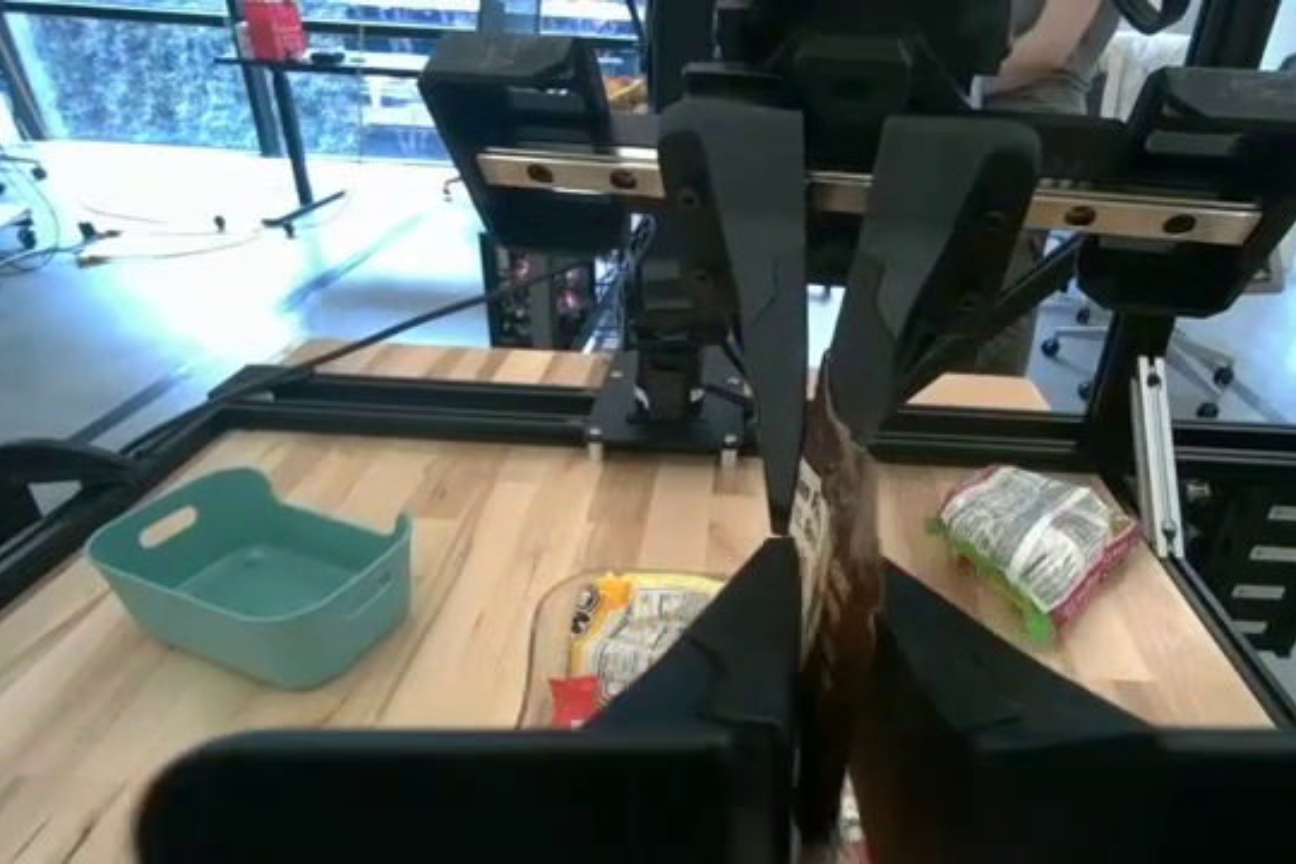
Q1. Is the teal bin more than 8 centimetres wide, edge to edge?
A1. Yes

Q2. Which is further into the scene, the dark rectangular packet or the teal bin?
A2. The teal bin

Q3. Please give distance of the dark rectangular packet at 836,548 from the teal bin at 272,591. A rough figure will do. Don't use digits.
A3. Fifty centimetres

